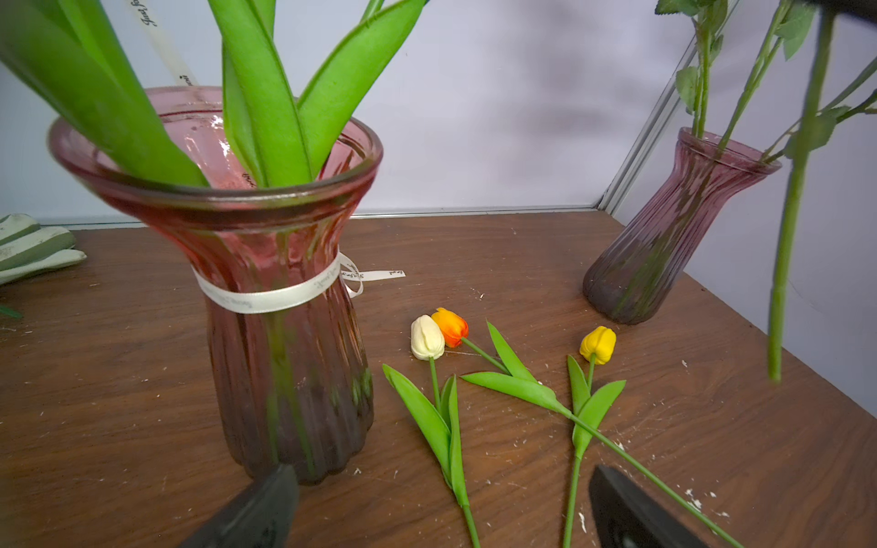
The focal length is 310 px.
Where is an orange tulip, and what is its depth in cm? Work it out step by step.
Location: (452, 324)
Edges: (442, 308), (461, 341)
Apparent span = sqrt((461 - 442)**2 + (341 - 308)**2) = 38 px
True span ~ 4.0 cm
Distance = focal length * true span / apparent span = 310 * 4.0 / 38 = 32.6 cm
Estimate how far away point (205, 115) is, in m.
0.127
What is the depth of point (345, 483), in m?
0.233
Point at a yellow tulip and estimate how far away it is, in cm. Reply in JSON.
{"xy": [598, 343], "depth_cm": 36.1}
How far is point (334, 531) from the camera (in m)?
0.211
